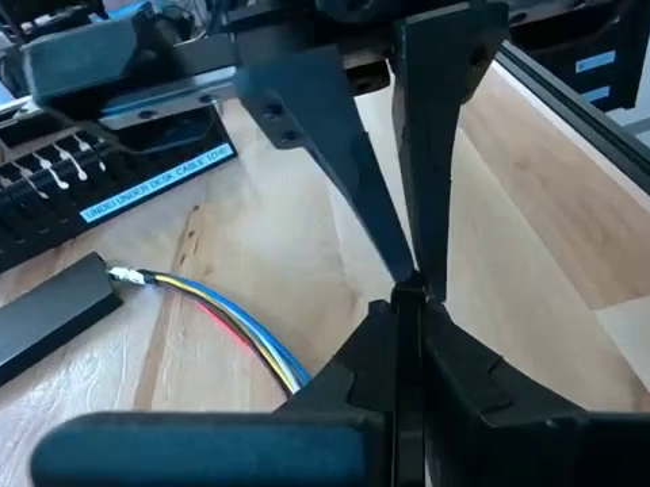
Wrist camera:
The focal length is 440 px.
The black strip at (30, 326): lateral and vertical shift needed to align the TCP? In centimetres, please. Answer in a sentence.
In the plane normal to the approach direction, the tool must move to align with the black strip at (30, 326) by 18.1 cm to the left and 6.0 cm down.
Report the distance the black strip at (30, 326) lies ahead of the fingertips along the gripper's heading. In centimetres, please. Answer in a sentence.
The forward distance from the fingertips along the tool axis to the black strip at (30, 326) is 9.9 cm.
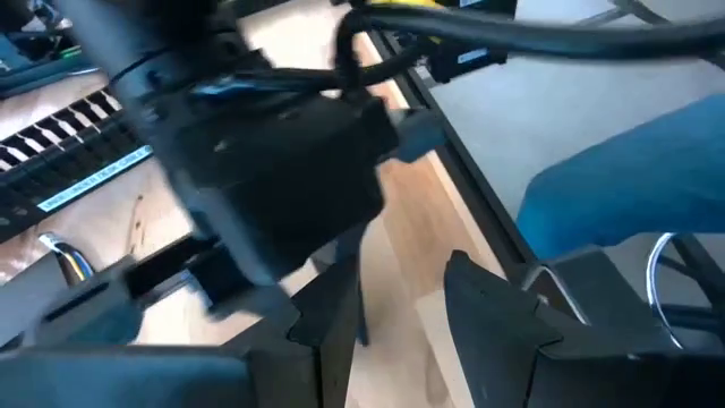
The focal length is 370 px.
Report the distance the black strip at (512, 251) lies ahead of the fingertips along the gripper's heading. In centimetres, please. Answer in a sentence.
The forward distance from the fingertips along the tool axis to the black strip at (512, 251) is 9.5 cm.
